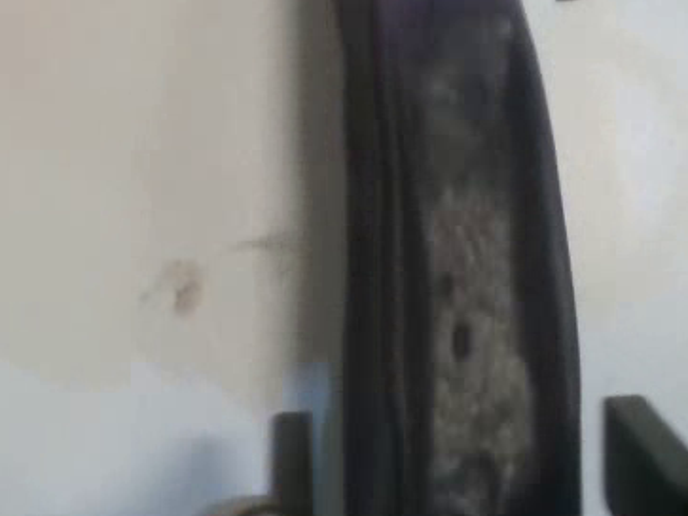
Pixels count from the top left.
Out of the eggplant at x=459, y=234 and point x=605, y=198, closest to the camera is the eggplant at x=459, y=234.
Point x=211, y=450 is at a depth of 231 millimetres.
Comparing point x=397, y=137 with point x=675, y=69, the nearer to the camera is point x=397, y=137.
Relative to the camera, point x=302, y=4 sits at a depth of 243 millimetres.
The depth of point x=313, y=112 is 241 millimetres.
